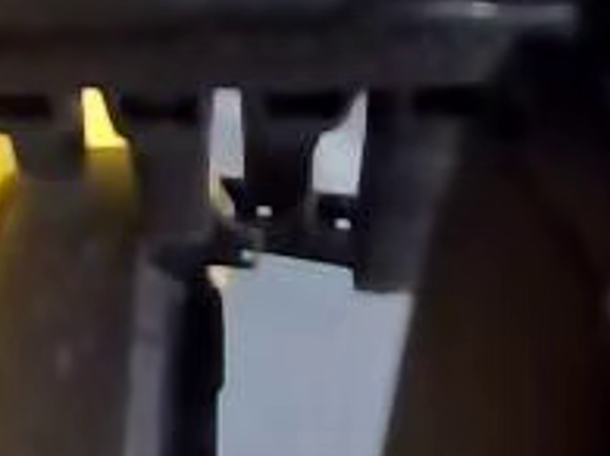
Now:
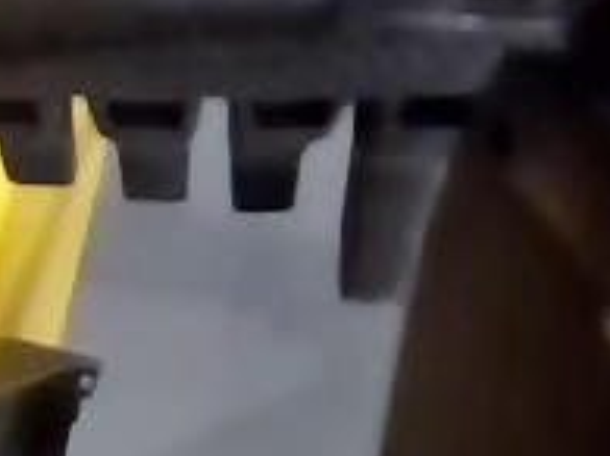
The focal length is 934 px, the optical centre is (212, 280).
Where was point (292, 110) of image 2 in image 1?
on the gripper
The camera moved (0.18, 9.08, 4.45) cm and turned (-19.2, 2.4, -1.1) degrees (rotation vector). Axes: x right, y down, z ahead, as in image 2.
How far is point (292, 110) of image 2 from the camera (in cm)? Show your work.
In image 1: it moves with the camera, so can't triangulate
Depth: about 10.1 cm
